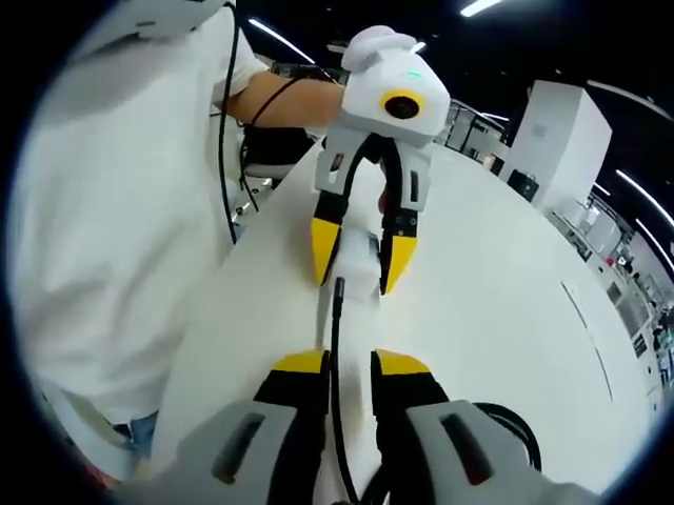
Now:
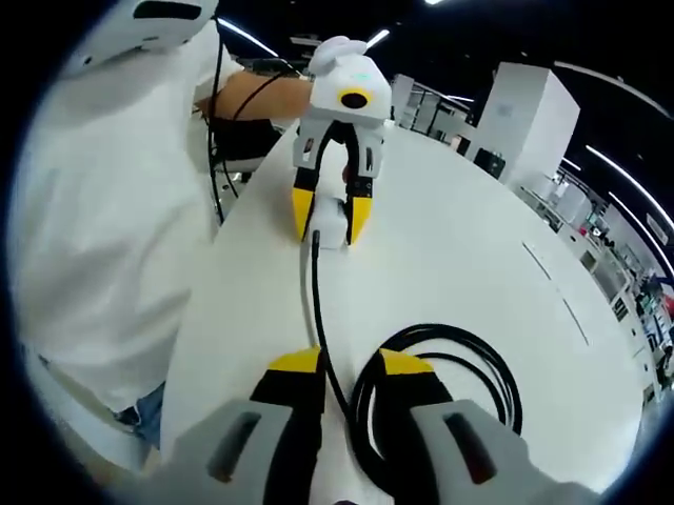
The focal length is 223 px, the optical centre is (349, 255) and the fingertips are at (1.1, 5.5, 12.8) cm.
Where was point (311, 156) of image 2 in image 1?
[339, 177]
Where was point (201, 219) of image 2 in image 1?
[208, 240]
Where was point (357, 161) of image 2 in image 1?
[400, 188]
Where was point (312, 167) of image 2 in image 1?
[339, 192]
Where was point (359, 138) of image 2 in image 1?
[402, 158]
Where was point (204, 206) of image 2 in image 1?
[212, 226]
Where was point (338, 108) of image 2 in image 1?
[379, 117]
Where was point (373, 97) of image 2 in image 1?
[426, 104]
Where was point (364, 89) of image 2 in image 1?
[416, 93]
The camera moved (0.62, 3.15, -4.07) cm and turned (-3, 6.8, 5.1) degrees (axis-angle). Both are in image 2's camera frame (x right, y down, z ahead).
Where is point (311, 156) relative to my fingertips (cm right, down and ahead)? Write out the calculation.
Same point in image 1: (339, 177)
Lens distortion: too large to triangulate
Estimated depth ≈ 20.4 cm
Right of the camera ≈ -3.8 cm
Down from the camera ≈ -9.9 cm
Offset = (right, down, depth) − fingertips = (-3.8, -9.9, 20.4) − (1.1, 5.5, 12.8) = (-4.9, -15.4, 7.6) cm
If I closed now, would that point be between the fingertips? no
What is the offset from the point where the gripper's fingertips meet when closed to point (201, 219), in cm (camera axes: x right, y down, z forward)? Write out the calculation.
Same point in image 1: (208, 240)
Lens distortion: too large to triangulate
Estimated depth ≈ 19.6 cm
Right of the camera ≈ -15.6 cm
Down from the camera ≈ -3.8 cm
Offset = (right, down, depth) − fingertips = (-15.6, -3.8, 19.6) − (1.1, 5.5, 12.8) = (-16.7, -9.3, 6.8) cm
If I closed now, would that point be between the fingertips? no
